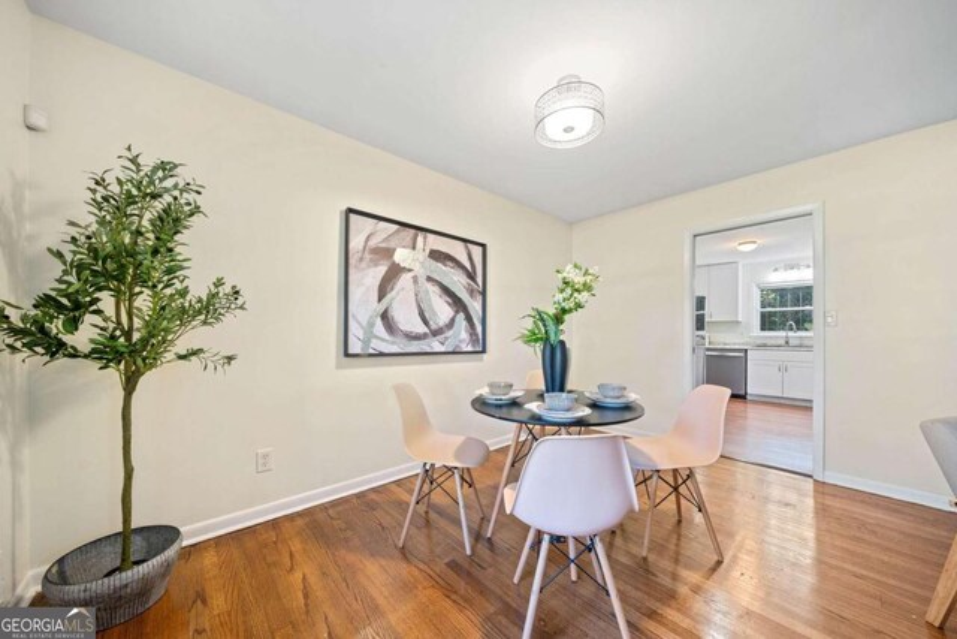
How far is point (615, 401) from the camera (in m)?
1.90
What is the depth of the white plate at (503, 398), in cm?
195.4
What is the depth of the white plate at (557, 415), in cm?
160.8
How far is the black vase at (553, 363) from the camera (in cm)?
197.8
